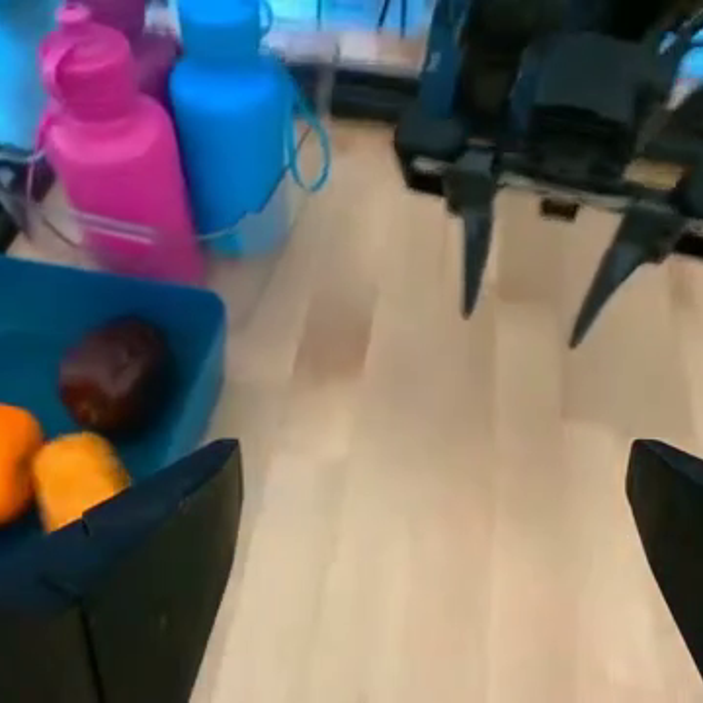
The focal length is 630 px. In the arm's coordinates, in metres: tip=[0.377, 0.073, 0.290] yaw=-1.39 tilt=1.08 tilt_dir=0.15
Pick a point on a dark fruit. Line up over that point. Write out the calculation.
Dark fruit: pixel (116, 372)
Spot straight below the gripper: below the picture
Error right in the picture ≈ -0.151 m
Error up in the picture ≈ 0.183 m
Picture right, in the arm's axes = (cos(yaw), sin(yaw)) = (cos(-1.39), sin(-1.39)) = (0.180, -0.984)
Picture up, in the arm's axes = (-sin(yaw), cos(yaw)) = (0.984, 0.180)
Move = error right × picture right + error up × picture up = -0.151 × (0.180, -0.984) + 0.183 × (0.984, 0.180) = (0.153, 0.182) m
New position = tip + move = (0.377, 0.073) + (0.153, 0.182) = (0.530, 0.255) m
Distance to move = √(0.153² + 0.182²) = 0.238 m
Lined up before moving (within 0.02 m)? 0.238 ≥ 0.02, so no
